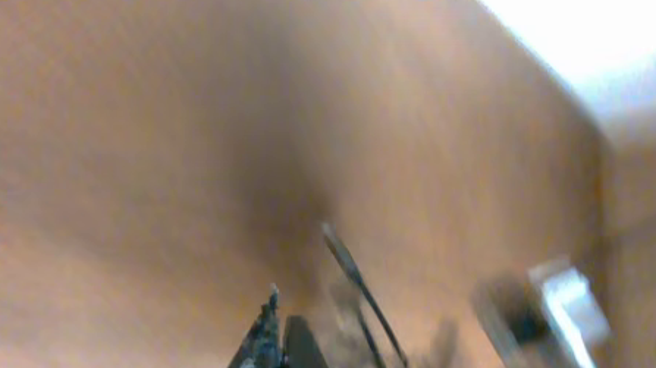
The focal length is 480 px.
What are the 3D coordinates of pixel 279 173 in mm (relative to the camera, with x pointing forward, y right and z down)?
(335, -35, -7)

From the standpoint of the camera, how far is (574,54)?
727mm

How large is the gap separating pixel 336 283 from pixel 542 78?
1.825 feet

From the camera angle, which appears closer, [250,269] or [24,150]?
[24,150]

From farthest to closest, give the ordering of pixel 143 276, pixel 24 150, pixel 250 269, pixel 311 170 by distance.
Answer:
pixel 311 170, pixel 250 269, pixel 143 276, pixel 24 150

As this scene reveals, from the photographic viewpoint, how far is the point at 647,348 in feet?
2.864

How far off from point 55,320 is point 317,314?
0.179 metres

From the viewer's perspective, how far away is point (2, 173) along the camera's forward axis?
21.0 centimetres

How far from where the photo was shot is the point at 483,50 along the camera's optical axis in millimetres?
611

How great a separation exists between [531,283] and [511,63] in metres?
0.294

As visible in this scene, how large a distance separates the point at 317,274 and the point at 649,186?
84.8 cm

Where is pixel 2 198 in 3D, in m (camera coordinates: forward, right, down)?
(0.208, -0.151, 0.007)

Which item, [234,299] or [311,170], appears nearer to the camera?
[234,299]

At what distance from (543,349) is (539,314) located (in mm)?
22

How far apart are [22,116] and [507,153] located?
54.9 centimetres

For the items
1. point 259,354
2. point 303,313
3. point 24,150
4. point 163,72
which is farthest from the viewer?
point 303,313

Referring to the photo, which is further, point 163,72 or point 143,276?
point 163,72

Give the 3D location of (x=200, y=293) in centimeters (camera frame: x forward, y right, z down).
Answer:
(27.8, -7.6, 6.5)

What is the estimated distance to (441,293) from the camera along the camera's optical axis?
0.466 meters

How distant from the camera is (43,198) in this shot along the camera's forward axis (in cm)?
22.1

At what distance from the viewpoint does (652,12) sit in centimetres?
62.8

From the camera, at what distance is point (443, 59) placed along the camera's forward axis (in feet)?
1.745

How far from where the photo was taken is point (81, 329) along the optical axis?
22.7cm
